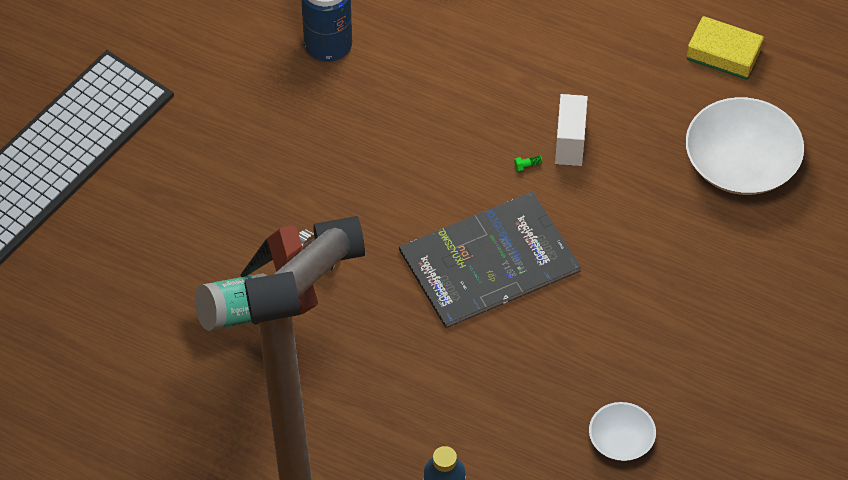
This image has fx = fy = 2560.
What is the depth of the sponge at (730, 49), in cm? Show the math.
Actual size: about 10.2 cm
Endpoints: (692, 37), (757, 58)
Apparent size = sqrt((757 - 692)^2 + (58 - 37)^2) = 68 px
Depth = focal length * actual size / apparent size = 2560 * 10.2 / 68 = 384.0 cm
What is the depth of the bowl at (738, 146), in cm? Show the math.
Actual size: about 16.7 cm
Endpoints: (686, 146), (803, 146)
Apparent size = 803 - 686 = 117 px
Depth = focal length * actual size / apparent size = 2560 * 16.7 / 117 = 365.4 cm
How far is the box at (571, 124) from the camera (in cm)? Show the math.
Actual size: about 10.0 cm
Endpoints: (568, 164), (574, 95)
Apparent size = sqrt((574 - 568)^2 + (164 - 95)^2) = 69 px
Depth = focal length * actual size / apparent size = 2560 * 10.0 / 69 = 371.0 cm
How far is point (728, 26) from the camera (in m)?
3.791
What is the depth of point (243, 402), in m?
3.467
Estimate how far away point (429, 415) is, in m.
3.457
